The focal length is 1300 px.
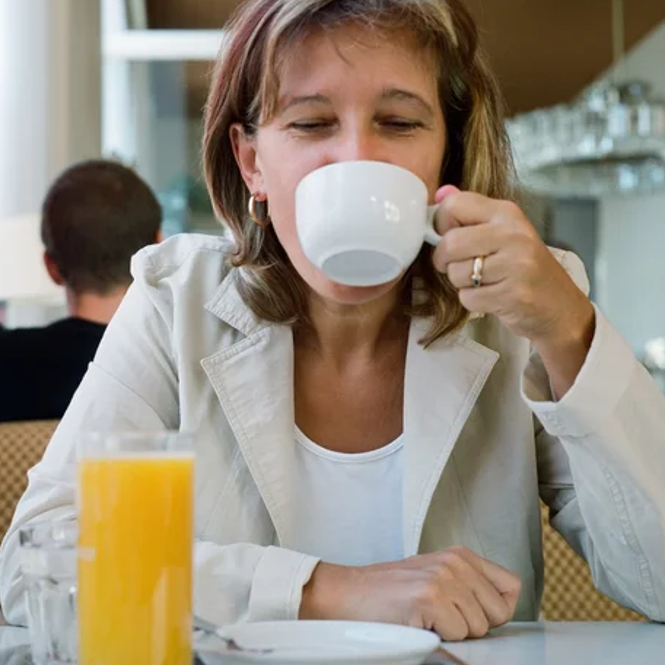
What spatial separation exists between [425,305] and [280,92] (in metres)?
0.28

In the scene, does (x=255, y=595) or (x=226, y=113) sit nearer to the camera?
(x=255, y=595)

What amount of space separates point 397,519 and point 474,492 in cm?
8

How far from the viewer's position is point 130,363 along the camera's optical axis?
128 cm

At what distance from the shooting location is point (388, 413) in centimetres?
135

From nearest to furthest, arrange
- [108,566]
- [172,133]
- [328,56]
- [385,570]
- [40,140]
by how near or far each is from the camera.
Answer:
1. [108,566]
2. [385,570]
3. [328,56]
4. [40,140]
5. [172,133]

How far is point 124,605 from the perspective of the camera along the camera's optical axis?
2.24 ft

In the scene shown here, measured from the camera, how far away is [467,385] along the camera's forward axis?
129cm

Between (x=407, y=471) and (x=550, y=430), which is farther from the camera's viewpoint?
(x=407, y=471)

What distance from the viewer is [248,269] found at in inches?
54.2

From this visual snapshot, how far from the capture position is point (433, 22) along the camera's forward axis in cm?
128

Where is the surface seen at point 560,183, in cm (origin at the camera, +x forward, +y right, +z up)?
(625, 109, 71)

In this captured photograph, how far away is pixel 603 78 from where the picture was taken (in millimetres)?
9273

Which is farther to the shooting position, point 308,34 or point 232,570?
point 308,34

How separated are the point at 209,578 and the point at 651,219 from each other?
27.0 ft

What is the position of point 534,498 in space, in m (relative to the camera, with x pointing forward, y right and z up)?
(1.29, 0.20, -0.16)

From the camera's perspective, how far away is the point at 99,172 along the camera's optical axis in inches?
103

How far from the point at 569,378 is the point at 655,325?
8.05 metres

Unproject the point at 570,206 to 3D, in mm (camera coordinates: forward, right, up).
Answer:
(10691, 1949, 1032)

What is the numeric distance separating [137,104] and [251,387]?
18.1 feet

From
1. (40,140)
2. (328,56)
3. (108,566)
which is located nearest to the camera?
(108,566)

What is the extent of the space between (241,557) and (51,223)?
5.35 ft

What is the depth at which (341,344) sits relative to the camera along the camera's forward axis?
139cm
